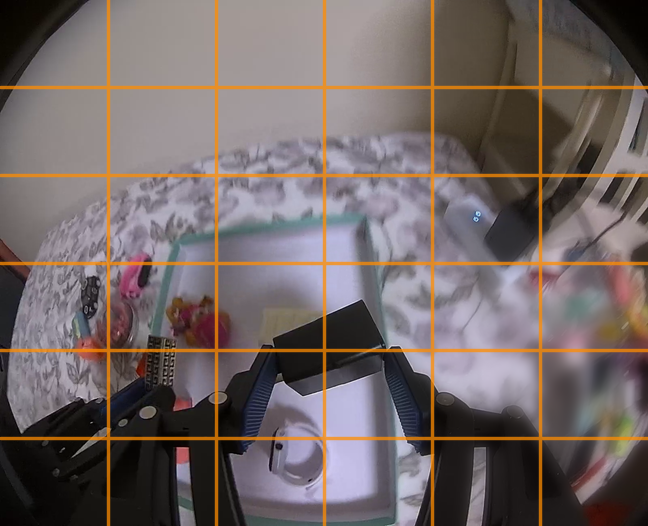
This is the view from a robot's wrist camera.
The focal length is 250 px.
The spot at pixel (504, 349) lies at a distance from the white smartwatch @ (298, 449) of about 223 millimeters.
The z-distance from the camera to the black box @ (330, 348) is 114 millimeters.
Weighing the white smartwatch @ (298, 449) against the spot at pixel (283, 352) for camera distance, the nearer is the spot at pixel (283, 352).
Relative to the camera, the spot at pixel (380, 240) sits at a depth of 274 millimeters.
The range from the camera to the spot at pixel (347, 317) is 122 millimeters.
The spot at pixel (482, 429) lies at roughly 62 millimeters from the camera.
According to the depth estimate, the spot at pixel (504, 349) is 205 millimeters from the camera.
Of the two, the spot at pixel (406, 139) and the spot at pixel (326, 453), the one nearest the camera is the spot at pixel (326, 453).
